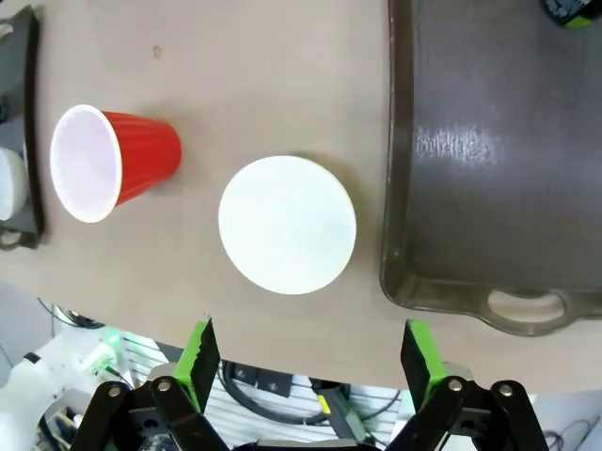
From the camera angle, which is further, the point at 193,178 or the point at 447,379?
the point at 193,178

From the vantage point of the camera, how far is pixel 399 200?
0.27 meters

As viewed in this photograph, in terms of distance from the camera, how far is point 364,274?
1.022 ft

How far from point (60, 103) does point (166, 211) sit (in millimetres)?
229

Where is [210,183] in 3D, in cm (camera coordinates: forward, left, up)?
(32.5, 9.0, 4.8)

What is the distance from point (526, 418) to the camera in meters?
0.07

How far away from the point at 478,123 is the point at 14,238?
0.67 m

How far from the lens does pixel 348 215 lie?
247 millimetres

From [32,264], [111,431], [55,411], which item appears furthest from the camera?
[55,411]

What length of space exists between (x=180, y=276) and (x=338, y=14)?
1.033 ft

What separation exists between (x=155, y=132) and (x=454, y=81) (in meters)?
0.26

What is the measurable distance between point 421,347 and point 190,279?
304mm

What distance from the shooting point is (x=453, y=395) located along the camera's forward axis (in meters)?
0.09

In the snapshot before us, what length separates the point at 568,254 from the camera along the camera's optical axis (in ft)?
0.81

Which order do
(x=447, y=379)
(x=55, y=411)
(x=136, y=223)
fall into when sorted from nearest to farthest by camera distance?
(x=447, y=379) < (x=136, y=223) < (x=55, y=411)

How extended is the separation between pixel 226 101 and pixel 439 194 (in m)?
0.21

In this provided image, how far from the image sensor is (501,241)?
10.34 inches

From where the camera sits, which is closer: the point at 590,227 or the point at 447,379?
the point at 447,379

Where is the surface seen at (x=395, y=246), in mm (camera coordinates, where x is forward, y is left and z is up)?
(281, -79, -12)

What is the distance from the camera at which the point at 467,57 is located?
22.7 cm

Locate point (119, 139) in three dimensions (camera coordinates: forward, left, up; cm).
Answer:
(22.0, 13.3, 6.8)

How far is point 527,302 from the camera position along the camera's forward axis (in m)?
0.27

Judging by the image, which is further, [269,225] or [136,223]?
[136,223]
